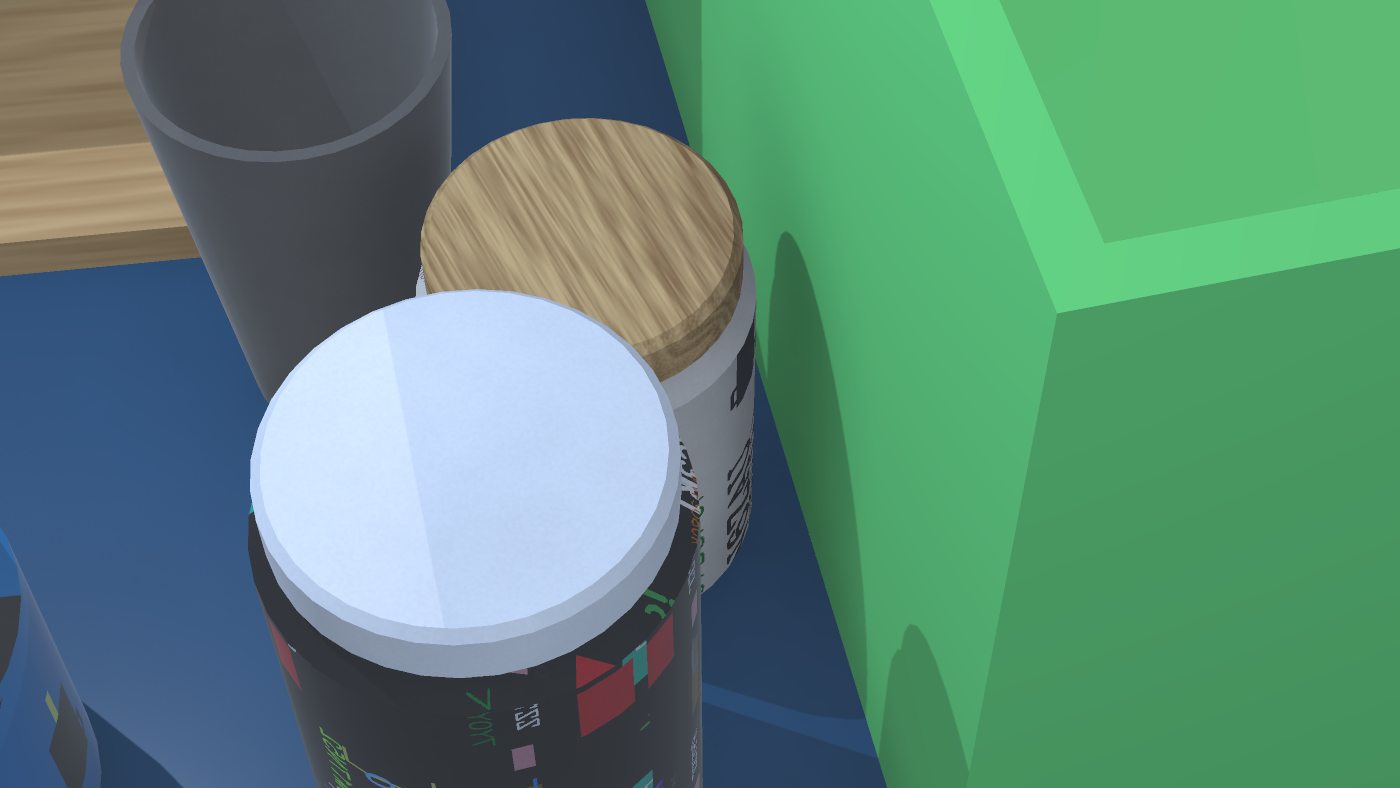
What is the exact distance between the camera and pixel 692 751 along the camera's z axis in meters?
0.470

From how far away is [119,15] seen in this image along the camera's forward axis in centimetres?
64.8

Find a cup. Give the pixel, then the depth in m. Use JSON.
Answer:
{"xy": [310, 206], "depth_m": 0.497}

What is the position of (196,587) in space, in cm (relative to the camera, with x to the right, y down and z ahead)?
(-11.9, 4.6, 55.5)

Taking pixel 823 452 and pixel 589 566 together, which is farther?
pixel 823 452

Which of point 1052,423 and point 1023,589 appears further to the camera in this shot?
point 1023,589

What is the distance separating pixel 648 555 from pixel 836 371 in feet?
0.347

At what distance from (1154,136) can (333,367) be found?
294 millimetres

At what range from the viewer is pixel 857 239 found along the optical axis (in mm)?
445

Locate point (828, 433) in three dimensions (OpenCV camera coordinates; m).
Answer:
(0.028, 0.009, 0.513)

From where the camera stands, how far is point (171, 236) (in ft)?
1.990

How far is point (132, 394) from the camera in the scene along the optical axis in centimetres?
58.8

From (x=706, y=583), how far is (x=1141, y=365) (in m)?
0.220

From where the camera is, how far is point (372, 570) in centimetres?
39.1

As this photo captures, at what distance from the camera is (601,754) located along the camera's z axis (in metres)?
0.424

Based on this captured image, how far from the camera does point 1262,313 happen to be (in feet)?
1.100

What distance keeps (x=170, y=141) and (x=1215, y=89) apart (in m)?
0.297

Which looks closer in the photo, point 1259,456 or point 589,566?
point 1259,456
